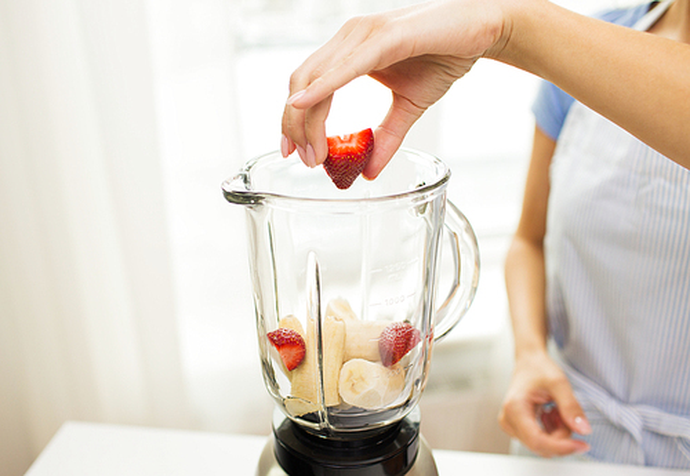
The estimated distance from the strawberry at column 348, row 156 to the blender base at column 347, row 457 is 202 mm.
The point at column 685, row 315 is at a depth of 784 mm.
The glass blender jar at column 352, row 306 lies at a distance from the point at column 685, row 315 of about 355 mm.
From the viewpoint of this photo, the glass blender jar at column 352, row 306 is 609 mm away.
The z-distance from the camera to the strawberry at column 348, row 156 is 564 mm.
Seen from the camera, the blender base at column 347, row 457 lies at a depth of 574 mm.
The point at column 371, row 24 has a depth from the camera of 540 mm.
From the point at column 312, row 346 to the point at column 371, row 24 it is 214 mm.
